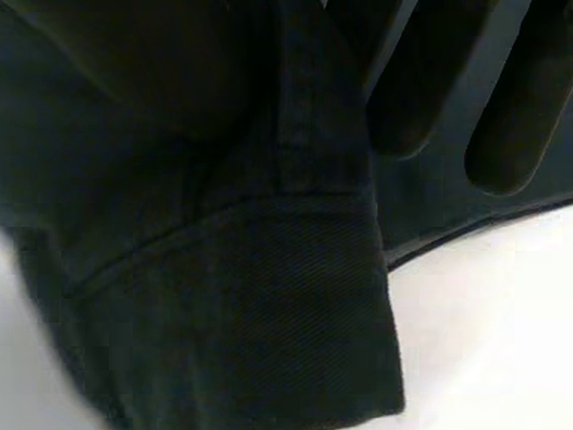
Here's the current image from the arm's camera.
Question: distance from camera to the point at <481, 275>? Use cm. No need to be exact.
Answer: ~25 cm.

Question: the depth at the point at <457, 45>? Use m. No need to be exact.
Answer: ~0.12 m.

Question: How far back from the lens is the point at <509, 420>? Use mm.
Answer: ~230 mm.

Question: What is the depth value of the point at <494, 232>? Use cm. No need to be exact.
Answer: ~26 cm.

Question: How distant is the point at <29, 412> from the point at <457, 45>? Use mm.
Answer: ~150 mm.

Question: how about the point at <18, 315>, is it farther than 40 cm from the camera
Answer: No.

